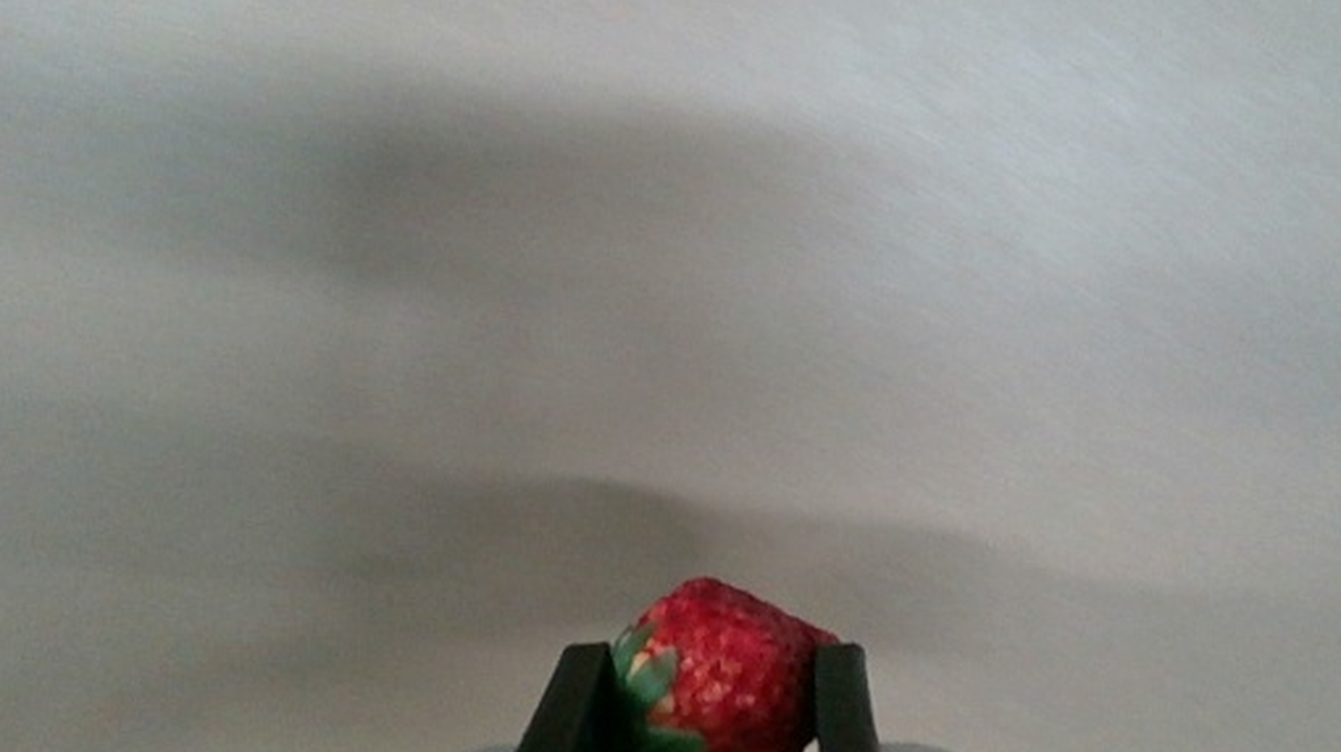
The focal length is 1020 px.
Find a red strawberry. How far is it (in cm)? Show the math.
Pixel: (716, 663)
Edge pixels: (612, 657), (803, 746)
Size in pixels = sqrt((803 - 612)^2 + (746 - 657)^2) = 211 px
Physical size ≈ 3.0 cm
Distance from the camera = focal length * physical size / size in pixels = 1020 * 3.0 / 211 = 14.5 cm
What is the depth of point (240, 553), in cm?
20.1
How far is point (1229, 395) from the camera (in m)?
0.20
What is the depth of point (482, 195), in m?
0.19
